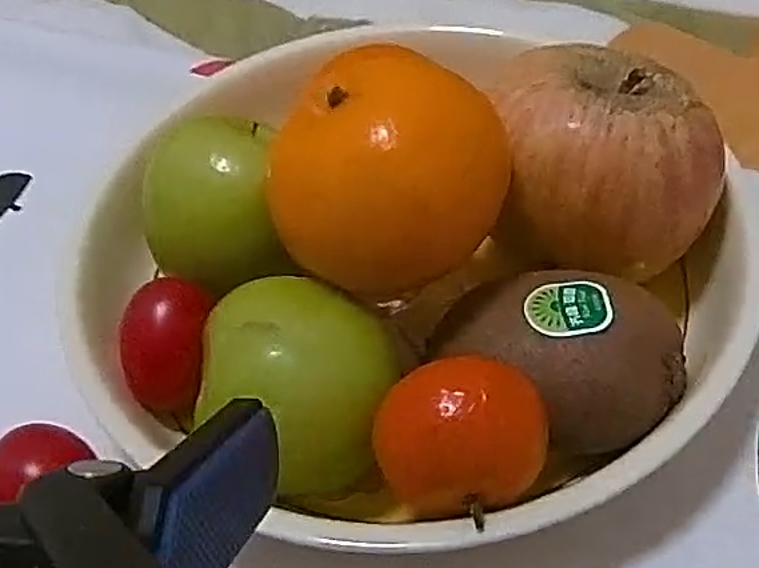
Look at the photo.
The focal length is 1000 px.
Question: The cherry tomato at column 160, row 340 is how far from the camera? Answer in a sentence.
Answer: It's roughly 24.5 centimeters from the lens.

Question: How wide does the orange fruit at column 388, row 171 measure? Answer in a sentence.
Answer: I'd estimate 5.7 centimeters.

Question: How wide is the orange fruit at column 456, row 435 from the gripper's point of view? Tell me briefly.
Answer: About 3.9 centimeters across.

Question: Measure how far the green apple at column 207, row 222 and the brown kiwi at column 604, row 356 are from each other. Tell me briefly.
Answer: Around 11.2 centimeters.

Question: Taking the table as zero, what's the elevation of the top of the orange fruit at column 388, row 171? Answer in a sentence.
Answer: It reaches 8.8 centimeters.

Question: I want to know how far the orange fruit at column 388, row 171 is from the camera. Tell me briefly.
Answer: About 22.6 centimeters.

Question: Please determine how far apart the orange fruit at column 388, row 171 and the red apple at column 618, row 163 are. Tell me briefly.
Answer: About 6.2 centimeters.

